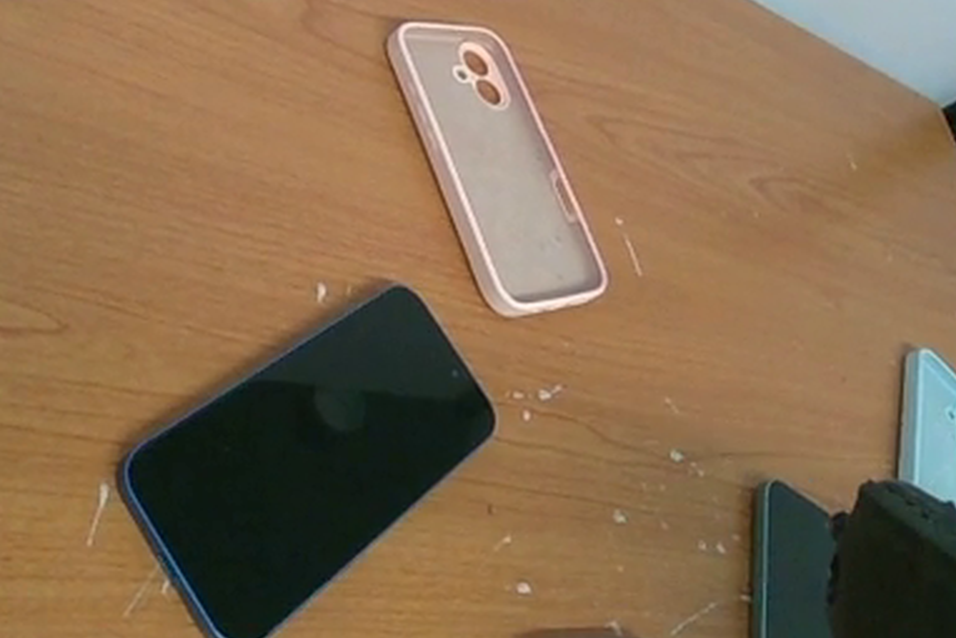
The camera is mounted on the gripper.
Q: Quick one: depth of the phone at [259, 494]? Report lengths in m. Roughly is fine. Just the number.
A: 0.32
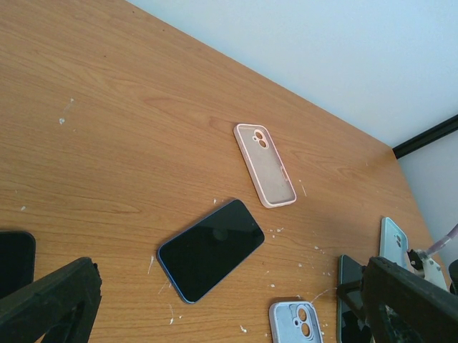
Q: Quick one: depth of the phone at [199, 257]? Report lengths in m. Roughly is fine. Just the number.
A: 0.32
